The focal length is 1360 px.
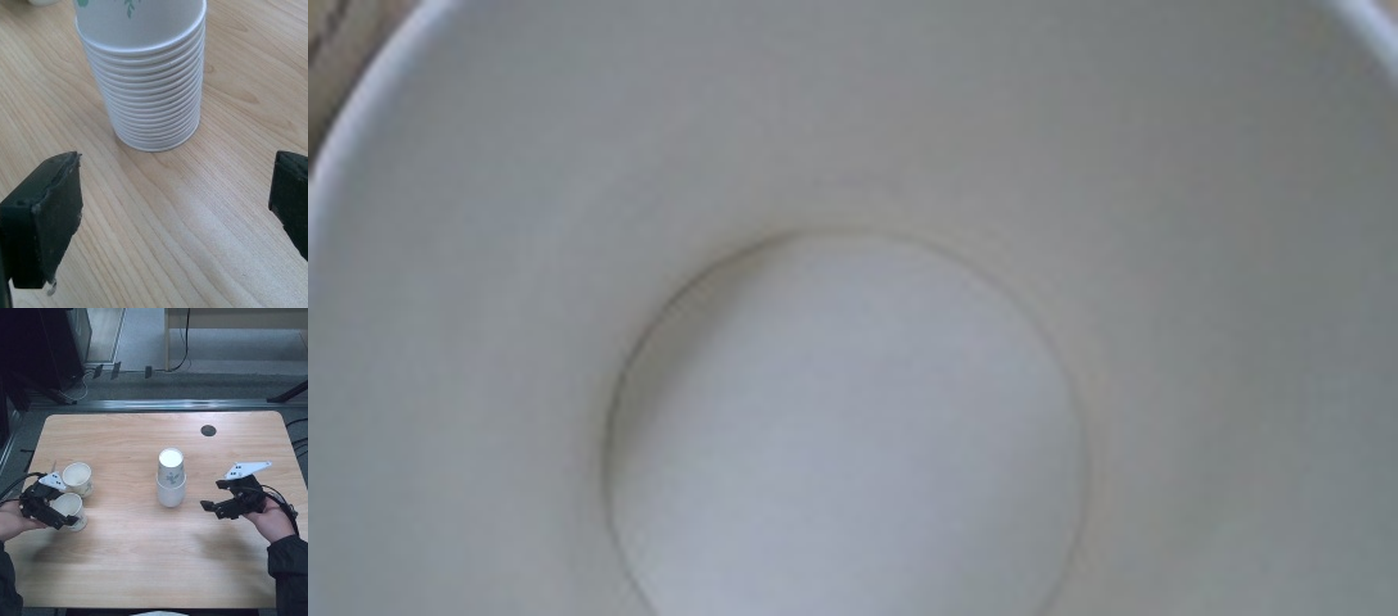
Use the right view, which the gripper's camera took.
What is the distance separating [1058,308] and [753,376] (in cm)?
3.0

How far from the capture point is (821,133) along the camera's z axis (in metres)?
0.114

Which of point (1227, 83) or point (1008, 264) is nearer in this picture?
point (1227, 83)

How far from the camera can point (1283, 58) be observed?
8.8 cm

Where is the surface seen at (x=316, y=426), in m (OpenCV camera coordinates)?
(-0.032, 0.007, 0.076)

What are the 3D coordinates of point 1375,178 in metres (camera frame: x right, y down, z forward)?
(0.032, -0.008, 0.087)

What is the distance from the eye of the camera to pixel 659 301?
13.2 cm

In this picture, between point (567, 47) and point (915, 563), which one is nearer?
point (567, 47)

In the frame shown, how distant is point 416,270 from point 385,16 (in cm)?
8.2

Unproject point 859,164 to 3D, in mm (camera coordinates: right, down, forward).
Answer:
(0, -13, 121)

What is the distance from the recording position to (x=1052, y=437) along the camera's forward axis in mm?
131

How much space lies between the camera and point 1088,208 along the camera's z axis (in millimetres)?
110

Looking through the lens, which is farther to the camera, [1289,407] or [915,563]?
[915,563]

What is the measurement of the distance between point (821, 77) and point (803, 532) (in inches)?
1.85

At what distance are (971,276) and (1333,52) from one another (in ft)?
0.174

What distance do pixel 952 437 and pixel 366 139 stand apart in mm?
70

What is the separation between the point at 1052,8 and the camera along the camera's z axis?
0.318 feet

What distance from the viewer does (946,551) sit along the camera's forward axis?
0.130 m

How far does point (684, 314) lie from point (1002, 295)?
0.031 m

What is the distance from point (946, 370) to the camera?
0.438 feet

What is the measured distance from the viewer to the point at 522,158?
0.093 metres
